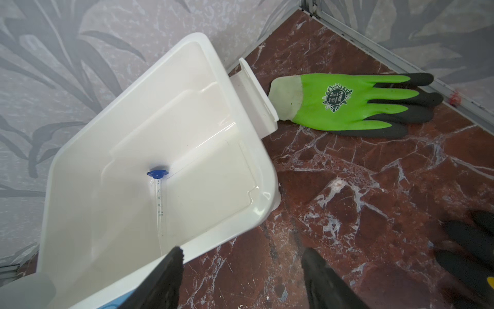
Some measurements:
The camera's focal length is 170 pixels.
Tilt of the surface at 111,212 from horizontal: 84 deg
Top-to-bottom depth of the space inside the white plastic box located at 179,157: 169 mm
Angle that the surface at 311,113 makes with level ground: 6 deg
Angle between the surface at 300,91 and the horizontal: 20 deg
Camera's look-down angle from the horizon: 62 deg
